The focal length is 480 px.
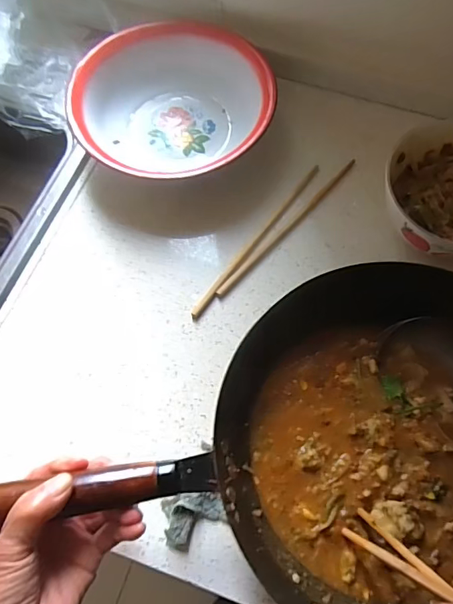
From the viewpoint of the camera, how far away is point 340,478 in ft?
1.330

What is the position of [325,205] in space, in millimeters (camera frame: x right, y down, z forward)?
(115, -112, 548)

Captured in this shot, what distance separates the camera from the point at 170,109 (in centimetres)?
60.0

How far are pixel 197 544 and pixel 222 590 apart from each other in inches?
1.68

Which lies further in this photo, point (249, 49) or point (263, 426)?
point (249, 49)

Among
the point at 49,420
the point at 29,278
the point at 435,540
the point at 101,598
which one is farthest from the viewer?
the point at 101,598

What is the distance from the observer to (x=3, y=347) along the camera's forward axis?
50.4cm

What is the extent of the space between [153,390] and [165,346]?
4.7cm

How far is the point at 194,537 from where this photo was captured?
1.380 feet

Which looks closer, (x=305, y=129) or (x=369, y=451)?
(x=369, y=451)

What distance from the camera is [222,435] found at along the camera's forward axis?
37.7 cm

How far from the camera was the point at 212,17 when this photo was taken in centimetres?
58.7

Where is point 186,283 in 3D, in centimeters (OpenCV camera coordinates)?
(-4.3, -2.0, 52.2)

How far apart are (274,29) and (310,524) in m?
0.576

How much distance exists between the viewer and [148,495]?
0.353 metres

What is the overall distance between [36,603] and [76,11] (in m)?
0.654

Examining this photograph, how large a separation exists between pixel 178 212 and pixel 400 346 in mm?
288

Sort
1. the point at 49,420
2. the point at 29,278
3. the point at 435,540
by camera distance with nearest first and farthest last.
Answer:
the point at 435,540 → the point at 49,420 → the point at 29,278

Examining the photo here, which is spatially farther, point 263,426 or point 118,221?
point 118,221

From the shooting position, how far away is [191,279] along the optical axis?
0.523 meters

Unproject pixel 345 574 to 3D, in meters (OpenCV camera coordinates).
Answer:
(0.096, 0.219, 0.376)

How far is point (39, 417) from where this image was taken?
47.5 centimetres

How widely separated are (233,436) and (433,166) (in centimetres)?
36.0
